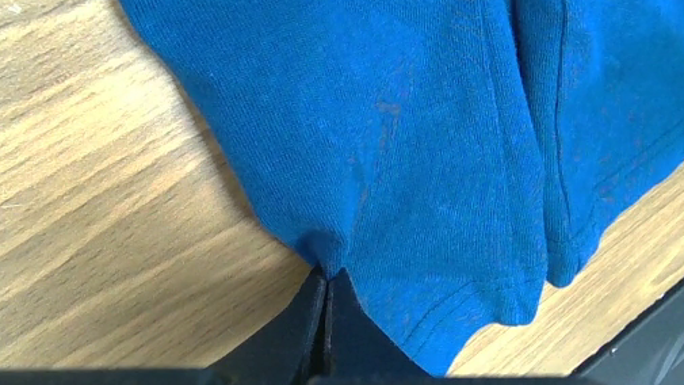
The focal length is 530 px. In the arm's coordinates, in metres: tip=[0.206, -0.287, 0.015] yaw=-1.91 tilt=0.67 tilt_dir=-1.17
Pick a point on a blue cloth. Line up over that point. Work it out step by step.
Blue cloth: at (327, 15)
Going straight down, the gripper lands at: (323, 274)
Gap right in the picture ≈ 0.000 m
Gap up in the picture ≈ 0.069 m
Picture right, in the arm's axes = (cos(yaw), sin(yaw)) = (cos(-1.91), sin(-1.91)) = (-0.333, -0.943)
Picture up, in the arm's axes = (-sin(yaw), cos(yaw)) = (0.943, -0.333)
Move = gap right * picture right + gap up * picture up = 0.000 * (-0.333, -0.943) + 0.069 * (0.943, -0.333) = (0.065, -0.023) m
Target = tip + move = (0.206, -0.287) + (0.065, -0.023) = (0.271, -0.310) m
Distance to move = sqrt(0.065^2 + (-0.023)^2) = 0.069 m
Already lined up (within 0.02 m)? 0.069 >= 0.02, so no
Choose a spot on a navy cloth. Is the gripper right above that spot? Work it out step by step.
Navy cloth: at (356, 31)
Going straight down, the gripper lands at: (323, 274)
Gap right in the picture ≈ 0.008 m
Gap up in the picture ≈ 0.065 m
Picture right, in the arm's axes = (cos(yaw), sin(yaw)) = (cos(-1.91), sin(-1.91)) = (-0.333, -0.943)
Picture up, in the arm's axes = (-sin(yaw), cos(yaw)) = (0.943, -0.333)
Move = gap right * picture right + gap up * picture up = 0.008 * (-0.333, -0.943) + 0.065 * (0.943, -0.333) = (0.059, -0.029) m
Target = tip + move = (0.206, -0.287) + (0.059, -0.029) = (0.265, -0.316) m
Distance to move = sqrt(0.059^2 + (-0.029)^2) = 0.066 m
Lined up (within 0.02 m)? 0.066 >= 0.02, so no
